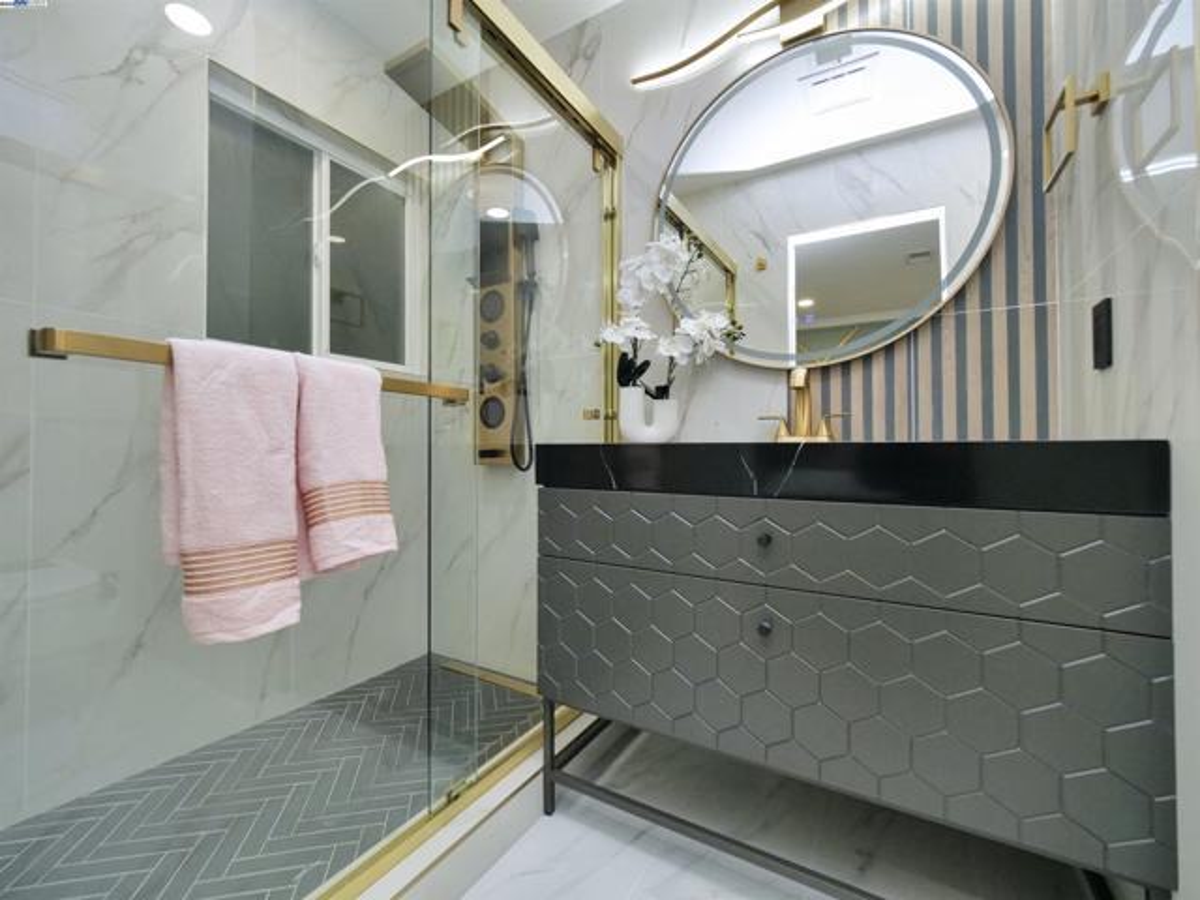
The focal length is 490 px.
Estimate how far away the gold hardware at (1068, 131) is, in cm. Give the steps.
Endpoints: (1110, 74), (1042, 178)
Real size: about 21.8 cm
Apparent size = sqrt((1110 - 1042)^2 + (178 - 74)^2) = 124 px
Distance from the camera = focal length * real size / apparent size = 490 * 21.8 / 124 = 86.1 cm
